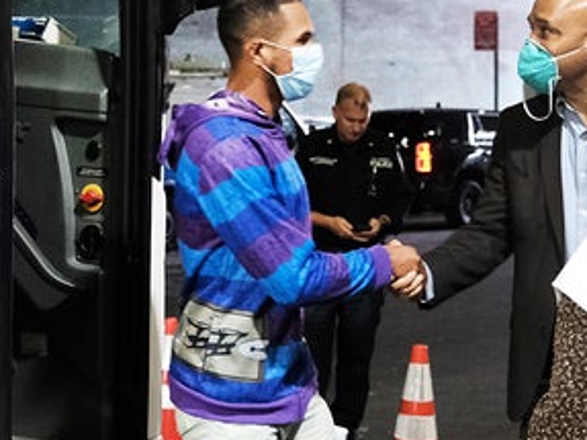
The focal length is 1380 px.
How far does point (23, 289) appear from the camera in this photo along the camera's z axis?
3565 millimetres

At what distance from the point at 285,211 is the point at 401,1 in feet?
73.2

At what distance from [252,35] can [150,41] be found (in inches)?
10.3

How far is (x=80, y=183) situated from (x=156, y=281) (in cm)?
35

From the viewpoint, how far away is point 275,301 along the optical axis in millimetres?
3348

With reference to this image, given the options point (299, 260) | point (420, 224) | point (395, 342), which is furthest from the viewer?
point (420, 224)

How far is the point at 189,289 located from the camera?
3.45 metres

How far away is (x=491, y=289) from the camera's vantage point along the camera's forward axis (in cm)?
1299

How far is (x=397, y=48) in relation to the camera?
25.3m

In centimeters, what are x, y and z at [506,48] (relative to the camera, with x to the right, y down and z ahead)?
(423, -342, 2763)

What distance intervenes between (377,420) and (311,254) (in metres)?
4.43

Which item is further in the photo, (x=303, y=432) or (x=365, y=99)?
(x=365, y=99)

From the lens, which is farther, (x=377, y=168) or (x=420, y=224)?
(x=420, y=224)

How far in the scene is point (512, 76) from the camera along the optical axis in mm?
27936

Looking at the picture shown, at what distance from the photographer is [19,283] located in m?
3.57

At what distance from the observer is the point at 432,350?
9.69 metres

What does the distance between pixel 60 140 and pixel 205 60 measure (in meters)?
16.5

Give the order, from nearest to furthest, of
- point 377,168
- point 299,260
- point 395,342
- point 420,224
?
point 299,260 → point 377,168 → point 395,342 → point 420,224

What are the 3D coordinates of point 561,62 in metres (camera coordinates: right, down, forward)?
(0.69, -0.41, 3.61)

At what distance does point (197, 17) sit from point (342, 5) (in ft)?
13.5

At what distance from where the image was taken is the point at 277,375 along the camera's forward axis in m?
3.41

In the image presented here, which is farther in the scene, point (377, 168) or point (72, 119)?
point (377, 168)

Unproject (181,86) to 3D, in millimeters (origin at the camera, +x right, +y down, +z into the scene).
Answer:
(-1467, -1735, 17871)
